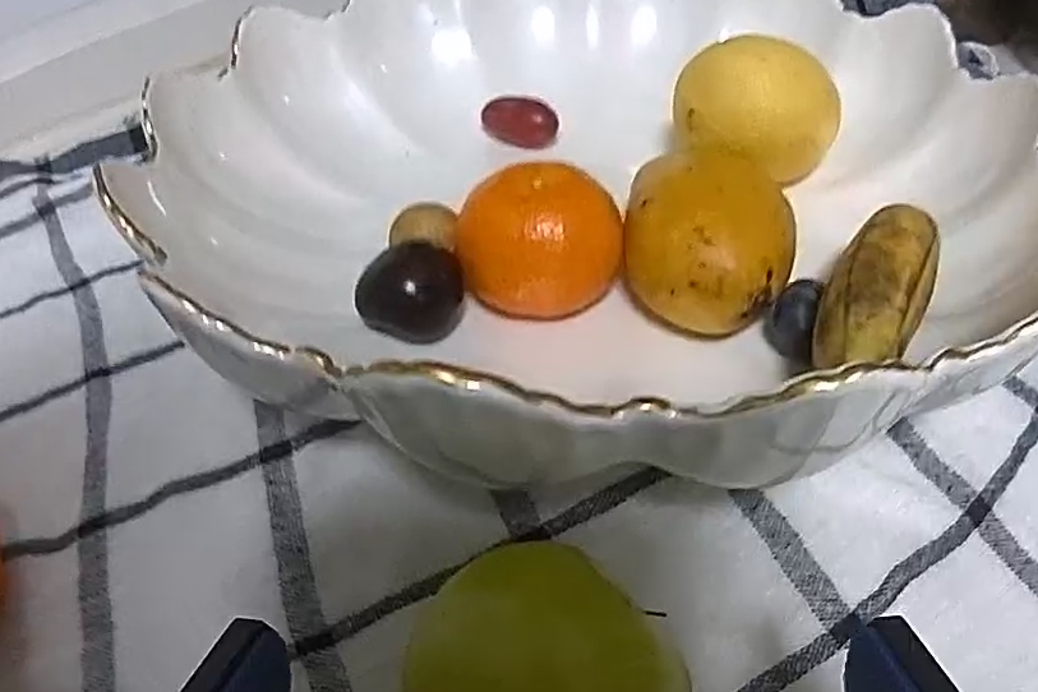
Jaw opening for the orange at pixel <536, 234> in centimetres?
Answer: 4.5
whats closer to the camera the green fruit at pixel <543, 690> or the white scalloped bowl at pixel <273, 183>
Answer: green fruit
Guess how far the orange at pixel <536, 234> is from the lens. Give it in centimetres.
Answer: 20.2
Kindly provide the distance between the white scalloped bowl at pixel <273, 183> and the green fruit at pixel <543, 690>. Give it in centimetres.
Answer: 20.2
